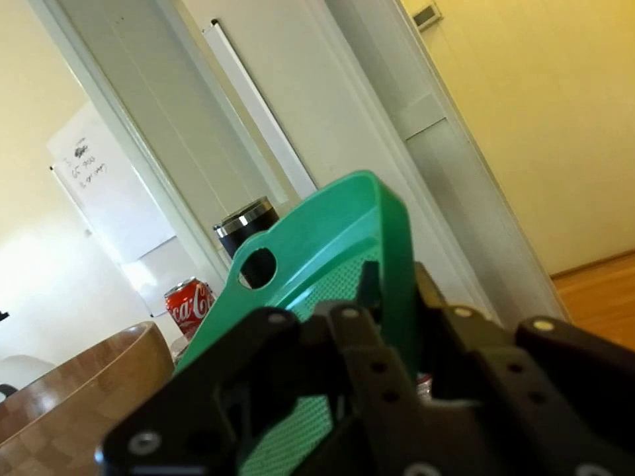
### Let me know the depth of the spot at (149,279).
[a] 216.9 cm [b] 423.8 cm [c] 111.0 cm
[a]

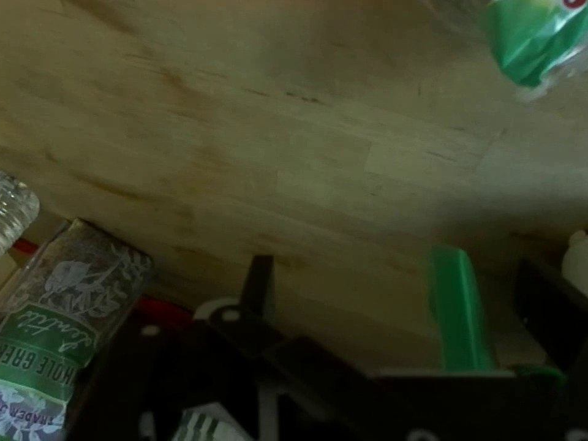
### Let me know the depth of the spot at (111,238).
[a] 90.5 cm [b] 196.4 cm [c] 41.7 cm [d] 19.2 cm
[c]

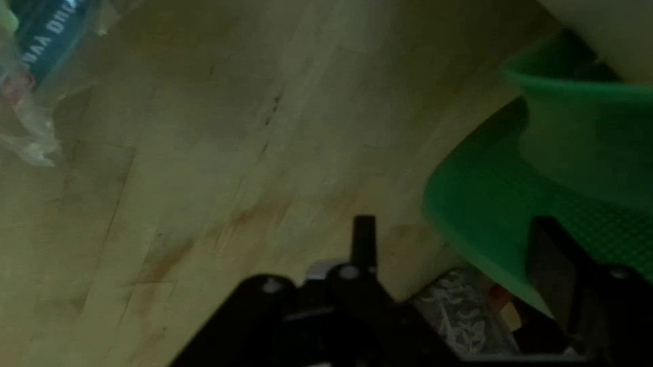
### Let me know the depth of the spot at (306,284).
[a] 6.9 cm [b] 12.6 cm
[b]

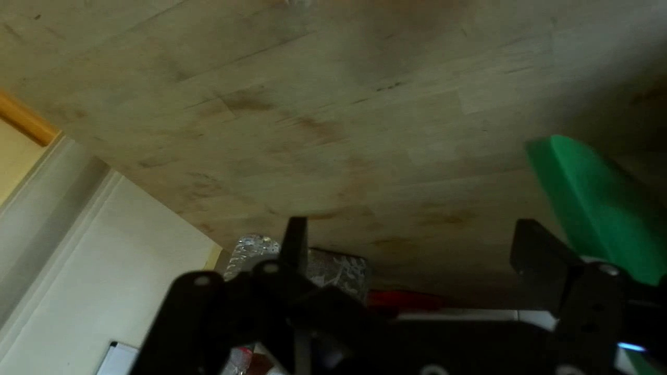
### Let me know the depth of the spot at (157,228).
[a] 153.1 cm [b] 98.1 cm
[a]

